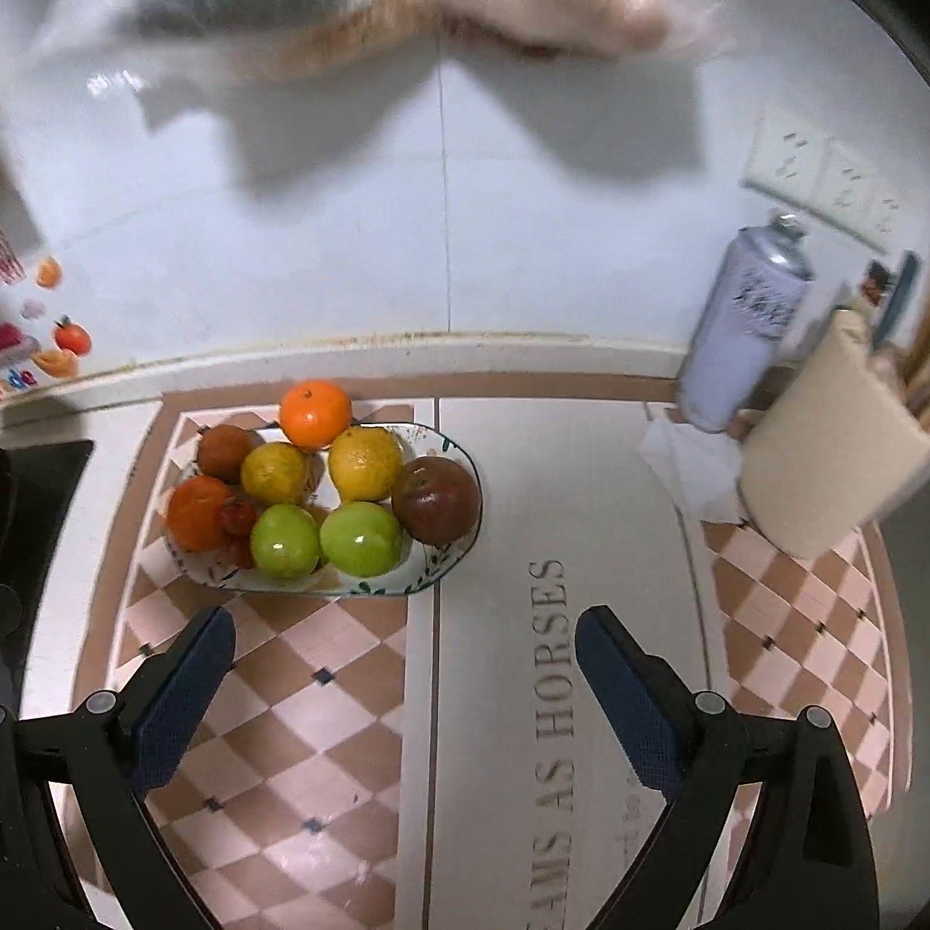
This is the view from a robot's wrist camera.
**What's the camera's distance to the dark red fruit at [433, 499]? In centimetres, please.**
30.8

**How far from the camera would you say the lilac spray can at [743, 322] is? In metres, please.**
0.285

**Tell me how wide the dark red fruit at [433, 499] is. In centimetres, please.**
6.5

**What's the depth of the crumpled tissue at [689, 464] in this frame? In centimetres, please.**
37.0

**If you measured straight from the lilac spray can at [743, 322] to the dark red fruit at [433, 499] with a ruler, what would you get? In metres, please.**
0.317

